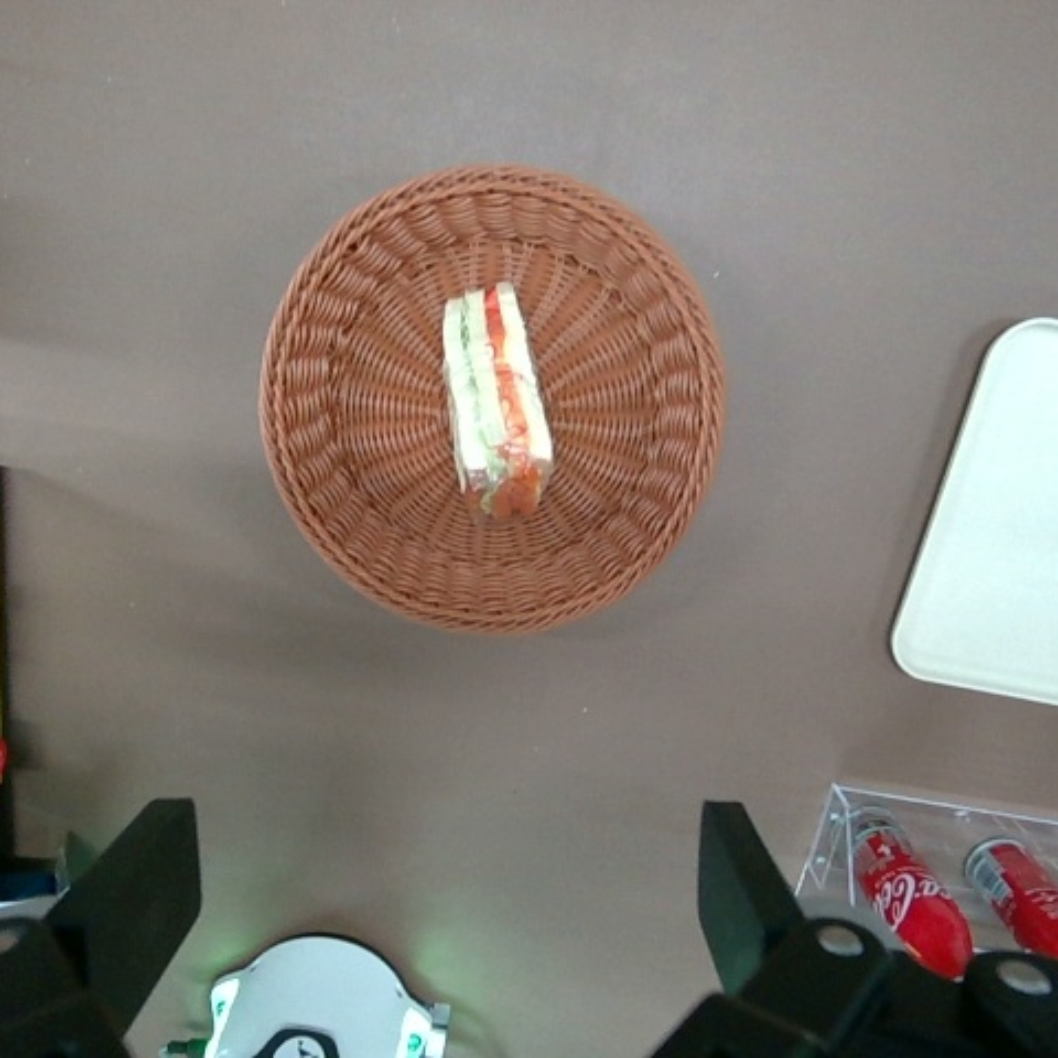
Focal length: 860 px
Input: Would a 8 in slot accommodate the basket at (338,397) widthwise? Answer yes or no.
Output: no
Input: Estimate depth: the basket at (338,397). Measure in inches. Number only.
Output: 22.9
